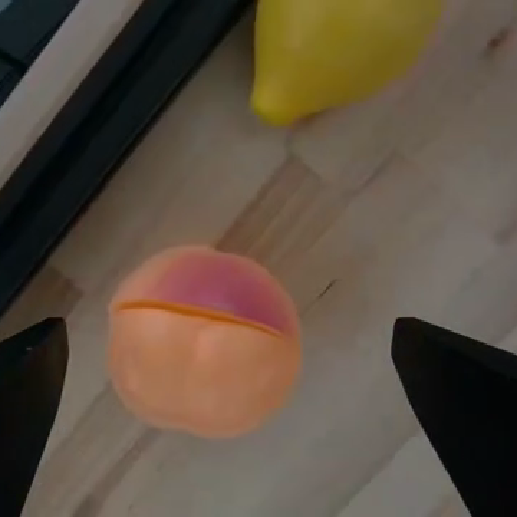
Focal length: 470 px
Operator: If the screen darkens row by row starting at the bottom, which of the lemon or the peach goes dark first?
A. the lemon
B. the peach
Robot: B. the peach
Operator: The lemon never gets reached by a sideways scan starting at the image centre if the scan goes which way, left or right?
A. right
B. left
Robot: B. left
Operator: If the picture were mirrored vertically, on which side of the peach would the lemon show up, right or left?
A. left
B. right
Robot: B. right
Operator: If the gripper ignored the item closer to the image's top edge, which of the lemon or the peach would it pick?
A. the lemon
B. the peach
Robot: B. the peach
